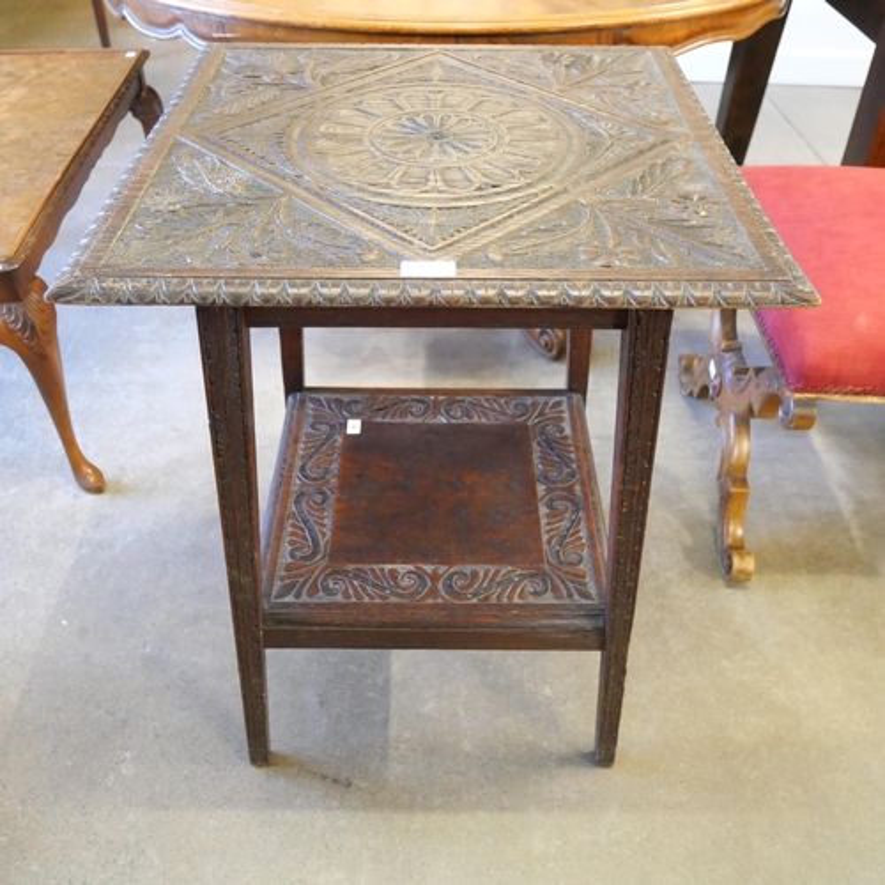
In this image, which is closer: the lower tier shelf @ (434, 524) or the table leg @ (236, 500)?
table leg
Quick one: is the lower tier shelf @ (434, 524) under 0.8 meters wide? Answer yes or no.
yes
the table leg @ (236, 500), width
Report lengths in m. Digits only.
0.04
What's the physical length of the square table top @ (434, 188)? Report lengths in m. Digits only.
0.60
